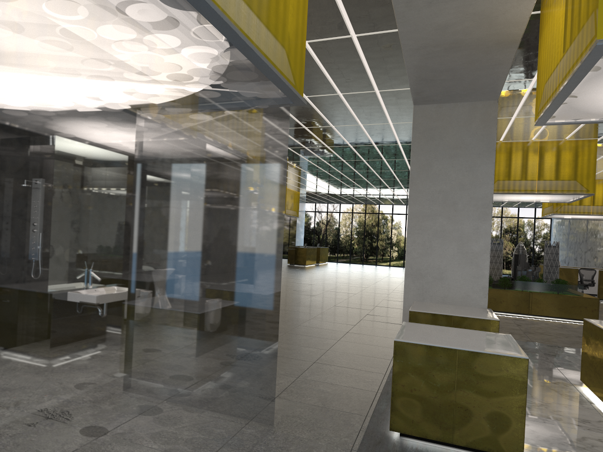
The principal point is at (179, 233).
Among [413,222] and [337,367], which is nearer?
[337,367]

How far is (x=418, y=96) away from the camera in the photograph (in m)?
10.5

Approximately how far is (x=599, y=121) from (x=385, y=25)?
3.39m

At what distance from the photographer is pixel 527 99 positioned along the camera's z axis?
39.7 ft

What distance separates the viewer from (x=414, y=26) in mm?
7156

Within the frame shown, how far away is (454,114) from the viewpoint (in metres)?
10.9

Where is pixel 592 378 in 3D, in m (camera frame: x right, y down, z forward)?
(6.49, 2.27, 7.91)

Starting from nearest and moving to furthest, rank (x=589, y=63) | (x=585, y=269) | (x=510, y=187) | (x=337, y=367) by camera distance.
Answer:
(x=589, y=63)
(x=337, y=367)
(x=510, y=187)
(x=585, y=269)

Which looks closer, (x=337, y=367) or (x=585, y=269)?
(x=337, y=367)

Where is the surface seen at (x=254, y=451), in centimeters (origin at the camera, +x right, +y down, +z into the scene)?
(77, 228, 525)

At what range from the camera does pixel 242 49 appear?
433 cm

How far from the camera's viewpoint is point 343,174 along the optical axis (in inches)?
1109

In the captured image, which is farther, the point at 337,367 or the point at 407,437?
the point at 337,367

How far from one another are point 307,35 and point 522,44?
12.5 ft

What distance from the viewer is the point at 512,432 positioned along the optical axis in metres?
5.23

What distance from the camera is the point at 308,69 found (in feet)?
35.6

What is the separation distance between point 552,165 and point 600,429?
13.0m

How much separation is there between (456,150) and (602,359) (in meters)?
4.98

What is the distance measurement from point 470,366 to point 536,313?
572 inches

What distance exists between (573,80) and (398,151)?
50.0 feet

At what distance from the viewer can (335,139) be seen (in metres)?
18.2

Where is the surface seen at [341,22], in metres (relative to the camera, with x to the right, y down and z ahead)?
(2.72, -3.53, 8.39)

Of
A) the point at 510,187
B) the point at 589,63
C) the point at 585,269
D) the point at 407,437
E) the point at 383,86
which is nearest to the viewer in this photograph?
the point at 589,63
